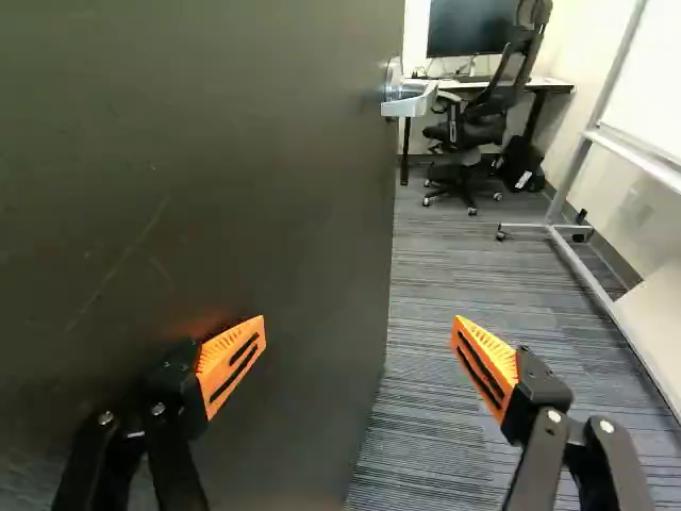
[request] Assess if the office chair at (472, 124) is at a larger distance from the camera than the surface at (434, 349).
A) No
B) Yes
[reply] B) Yes
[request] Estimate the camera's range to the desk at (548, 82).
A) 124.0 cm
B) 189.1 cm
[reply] B) 189.1 cm
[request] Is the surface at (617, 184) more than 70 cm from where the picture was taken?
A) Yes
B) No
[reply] A) Yes
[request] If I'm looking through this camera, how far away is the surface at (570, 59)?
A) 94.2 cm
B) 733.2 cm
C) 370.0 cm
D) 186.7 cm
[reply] D) 186.7 cm
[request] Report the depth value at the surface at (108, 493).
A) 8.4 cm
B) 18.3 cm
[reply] A) 8.4 cm
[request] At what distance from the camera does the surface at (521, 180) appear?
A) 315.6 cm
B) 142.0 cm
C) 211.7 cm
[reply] C) 211.7 cm
